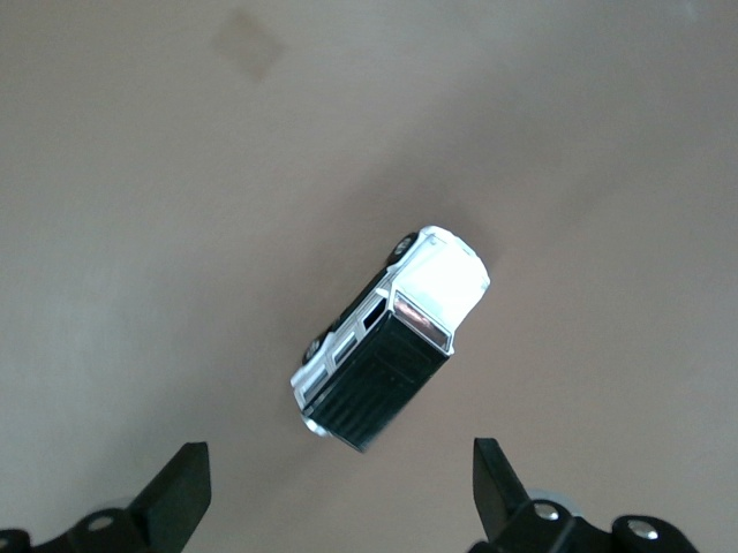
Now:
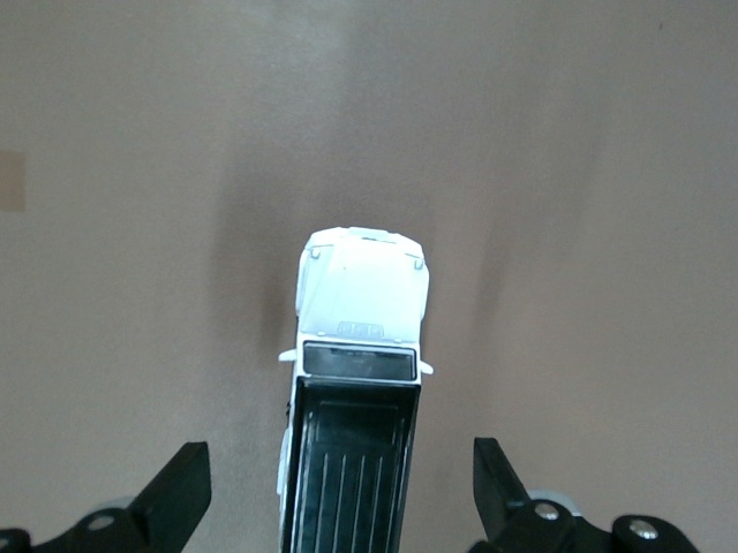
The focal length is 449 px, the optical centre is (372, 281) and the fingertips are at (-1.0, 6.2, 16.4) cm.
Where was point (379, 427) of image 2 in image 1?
[413, 367]
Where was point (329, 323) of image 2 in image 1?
[415, 288]
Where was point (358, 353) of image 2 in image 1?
[421, 316]
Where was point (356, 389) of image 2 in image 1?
[416, 337]
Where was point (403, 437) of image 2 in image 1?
[419, 380]
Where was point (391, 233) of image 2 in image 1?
[476, 255]
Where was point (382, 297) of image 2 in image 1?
[451, 292]
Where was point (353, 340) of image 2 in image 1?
[422, 306]
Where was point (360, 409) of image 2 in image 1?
[410, 349]
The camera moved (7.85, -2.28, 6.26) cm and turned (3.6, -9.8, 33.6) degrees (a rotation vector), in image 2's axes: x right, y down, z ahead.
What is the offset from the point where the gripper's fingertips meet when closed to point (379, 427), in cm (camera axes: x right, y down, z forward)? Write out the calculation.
Same point in image 1: (413, 367)
Lens distortion: small
With the camera's turn undone = (413, 367) rotated by (-3.6, 9.8, -33.6) degrees = (541, 337)
Shift in x = 541 - 379 = 162 px
Pixels from centre = 541 - 372 = 169 px
Depth = (focal length * move right - pixels from centre * move ahead) / shift = (449 * 7.85 - 169 * 6.26) / 162 = (3524.65 - 1057.94) / 162 = 2466.71 / 162 = 15.2 cm
Right of the camera = (x - centre x) * depth / focal length = (379 - 372) * 15.2 / 449 = 0.2 cm
Down from the camera = (y - centre y) * depth / focal length = (427 - 281) * 15.2 / 449 = 4.9 cm
Offset = (right, down, depth) - fingertips = (0.2, 4.9, 15.2) - (-1.0, 6.2, 16.4) = (1.2, -1.3, -1.2) cm
Would closing now pinch that exact spot? maybe
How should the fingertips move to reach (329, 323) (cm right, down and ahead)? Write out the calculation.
Same point in image 1: (415, 288)
Lens distortion: small
With the camera's turn undone = (415, 288) rotated by (-3.6, 9.8, -33.6) degrees = (495, 267)
Shift in x = 495 - 329 = 166 px
Pixels from centre = 495 - 372 = 123 px
Depth = (focal length * move right - pixels from centre * move ahead) / shift = (449 * 7.85 - 123 * 6.26) / 166 = (3524.65 - 769.98) / 166 = 2754.67 / 166 = 16.6 cm
Right of the camera = (x - centre x) * depth / focal length = (329 - 372) * 16.6 / 449 = -1.6 cm
Down from the camera = (y - centre y) * depth / focal length = (323 - 281) * 16.6 / 449 = 1.6 cm
Offset = (right, down, depth) - fingertips = (-1.6, 1.6, 16.6) - (-1.0, 6.2, 16.4) = (-0.6, -4.6, 0.2) cm
Would closing now pinch that exact spot? no
